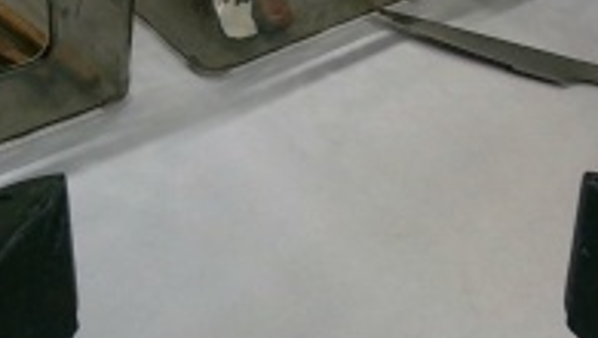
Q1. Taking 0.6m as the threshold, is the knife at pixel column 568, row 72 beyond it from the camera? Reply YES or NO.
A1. NO.

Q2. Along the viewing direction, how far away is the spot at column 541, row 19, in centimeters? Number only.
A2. 36.9

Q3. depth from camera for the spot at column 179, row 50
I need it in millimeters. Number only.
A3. 279

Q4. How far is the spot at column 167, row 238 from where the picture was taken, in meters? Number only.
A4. 0.213

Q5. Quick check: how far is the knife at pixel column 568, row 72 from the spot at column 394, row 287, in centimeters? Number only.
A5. 16.7

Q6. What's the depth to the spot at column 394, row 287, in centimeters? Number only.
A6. 21.9

